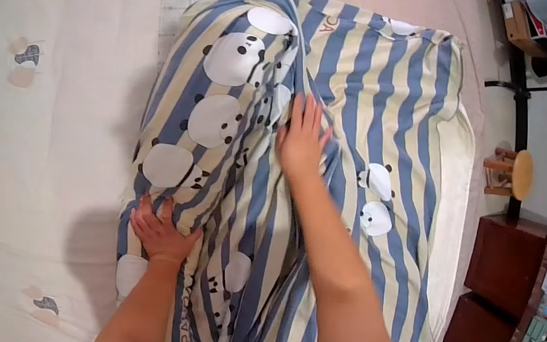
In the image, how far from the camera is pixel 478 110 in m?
0.76

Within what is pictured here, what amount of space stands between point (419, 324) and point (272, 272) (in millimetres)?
535

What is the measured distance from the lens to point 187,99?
0.43 m

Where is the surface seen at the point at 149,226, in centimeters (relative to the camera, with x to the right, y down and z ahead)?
(-23.3, 10.5, 52.8)

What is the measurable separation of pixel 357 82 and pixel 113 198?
57.4 cm

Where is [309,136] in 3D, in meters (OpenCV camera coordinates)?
(0.068, -0.063, 0.560)

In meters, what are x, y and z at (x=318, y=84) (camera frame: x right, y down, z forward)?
(0.094, -0.174, 0.593)

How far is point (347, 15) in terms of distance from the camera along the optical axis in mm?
598

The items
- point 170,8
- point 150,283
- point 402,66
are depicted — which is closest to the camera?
point 150,283

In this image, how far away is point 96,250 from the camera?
21.96 inches

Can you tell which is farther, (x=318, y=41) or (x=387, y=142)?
(x=387, y=142)

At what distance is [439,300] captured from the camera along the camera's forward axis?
777 millimetres

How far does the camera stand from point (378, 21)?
628 millimetres

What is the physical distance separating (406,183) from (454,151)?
204 millimetres

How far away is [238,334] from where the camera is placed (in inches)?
23.60

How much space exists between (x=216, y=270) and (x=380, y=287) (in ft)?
1.38

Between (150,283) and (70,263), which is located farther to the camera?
(70,263)

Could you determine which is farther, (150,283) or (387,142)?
(387,142)

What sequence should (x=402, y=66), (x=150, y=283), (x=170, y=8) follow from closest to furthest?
(x=150, y=283)
(x=170, y=8)
(x=402, y=66)

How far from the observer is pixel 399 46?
1.982 ft

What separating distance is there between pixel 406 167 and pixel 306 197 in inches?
12.38

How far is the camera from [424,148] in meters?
0.69

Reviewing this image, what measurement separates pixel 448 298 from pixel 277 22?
0.90 metres
